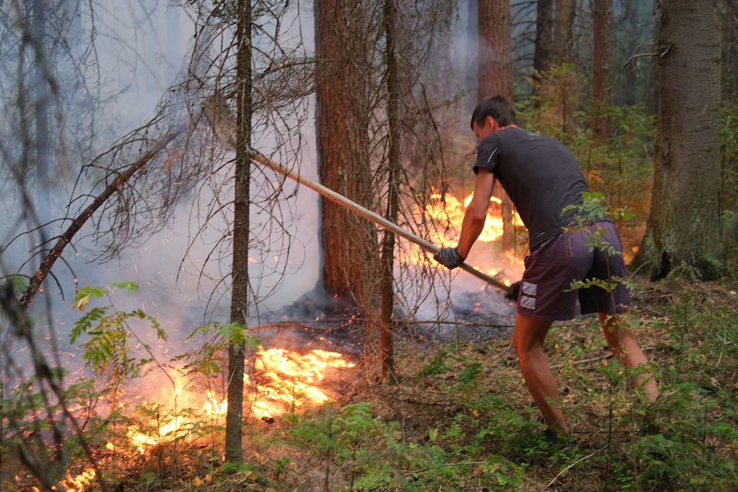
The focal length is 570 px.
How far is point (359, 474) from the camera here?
343 cm

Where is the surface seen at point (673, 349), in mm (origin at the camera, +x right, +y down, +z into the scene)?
(2704, 921, 5031)

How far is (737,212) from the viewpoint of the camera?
7.64m

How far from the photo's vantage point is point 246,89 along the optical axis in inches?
130

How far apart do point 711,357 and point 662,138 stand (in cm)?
331

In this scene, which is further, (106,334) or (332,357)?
(332,357)

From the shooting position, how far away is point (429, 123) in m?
4.90

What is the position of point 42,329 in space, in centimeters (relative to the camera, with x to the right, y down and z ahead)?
(-329, 84, 572)

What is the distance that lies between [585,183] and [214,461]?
2.98m

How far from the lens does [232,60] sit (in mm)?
3660

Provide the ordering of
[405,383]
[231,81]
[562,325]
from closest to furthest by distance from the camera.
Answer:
[231,81] → [405,383] → [562,325]

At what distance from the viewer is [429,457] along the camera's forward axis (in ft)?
8.65

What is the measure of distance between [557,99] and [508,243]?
9.31 ft

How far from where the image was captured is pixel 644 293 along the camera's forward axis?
6.33 m

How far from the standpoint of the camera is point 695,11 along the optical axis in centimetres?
632

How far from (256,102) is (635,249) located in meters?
7.98

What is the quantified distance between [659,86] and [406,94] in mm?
3830

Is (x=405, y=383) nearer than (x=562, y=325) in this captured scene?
Yes

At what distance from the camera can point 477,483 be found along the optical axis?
3.28 metres

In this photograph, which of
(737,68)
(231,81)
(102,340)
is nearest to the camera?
(102,340)

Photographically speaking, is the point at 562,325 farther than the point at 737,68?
No

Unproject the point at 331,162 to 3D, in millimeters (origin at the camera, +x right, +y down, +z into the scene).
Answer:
(-440, -968, 6613)

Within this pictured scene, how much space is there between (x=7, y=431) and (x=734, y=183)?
8.68 metres
